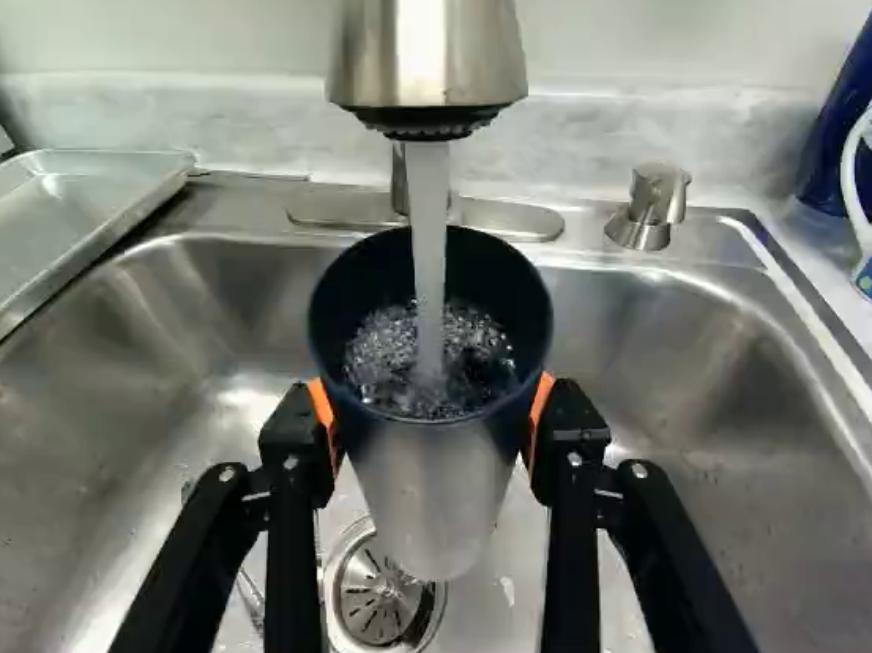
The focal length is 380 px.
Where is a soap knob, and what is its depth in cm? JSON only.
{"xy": [648, 205], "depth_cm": 30.4}
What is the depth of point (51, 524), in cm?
29.2
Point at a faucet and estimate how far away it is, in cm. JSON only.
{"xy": [431, 22], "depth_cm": 8.1}
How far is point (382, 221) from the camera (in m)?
0.347
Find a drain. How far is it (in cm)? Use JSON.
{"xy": [379, 598], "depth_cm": 32.9}
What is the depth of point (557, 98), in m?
0.348
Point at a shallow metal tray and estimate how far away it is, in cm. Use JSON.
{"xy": [44, 227], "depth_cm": 35.8}
